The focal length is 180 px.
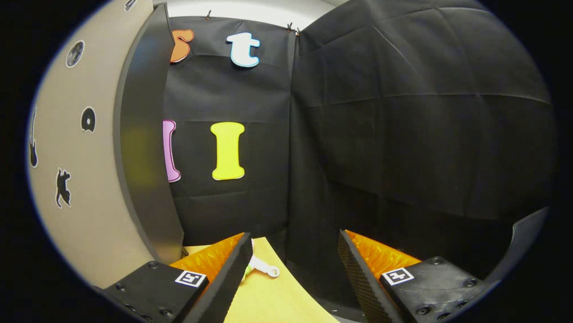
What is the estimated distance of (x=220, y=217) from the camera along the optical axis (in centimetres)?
81.7

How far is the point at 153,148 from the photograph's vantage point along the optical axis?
15.78 inches

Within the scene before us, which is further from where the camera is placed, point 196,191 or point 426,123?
point 196,191

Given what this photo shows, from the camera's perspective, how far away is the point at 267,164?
904 millimetres

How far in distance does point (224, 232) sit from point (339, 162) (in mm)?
699

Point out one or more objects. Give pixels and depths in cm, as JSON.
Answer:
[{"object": "open door", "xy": [144, 145], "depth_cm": 33.4}]

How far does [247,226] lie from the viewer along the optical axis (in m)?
0.903

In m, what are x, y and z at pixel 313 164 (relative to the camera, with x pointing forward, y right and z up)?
(0.843, 0.126, -0.017)

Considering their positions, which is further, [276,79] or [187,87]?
[276,79]

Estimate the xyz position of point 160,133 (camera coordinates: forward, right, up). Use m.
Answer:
(0.462, -0.402, 0.094)

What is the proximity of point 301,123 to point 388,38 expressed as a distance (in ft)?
1.921

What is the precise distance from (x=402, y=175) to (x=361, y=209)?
0.717ft

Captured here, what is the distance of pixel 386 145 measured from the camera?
1.620 ft

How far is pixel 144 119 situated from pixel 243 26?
840mm

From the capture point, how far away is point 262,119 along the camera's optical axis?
851mm

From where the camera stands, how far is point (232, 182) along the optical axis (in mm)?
831

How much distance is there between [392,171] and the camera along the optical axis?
0.480m

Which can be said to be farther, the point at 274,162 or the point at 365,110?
the point at 274,162
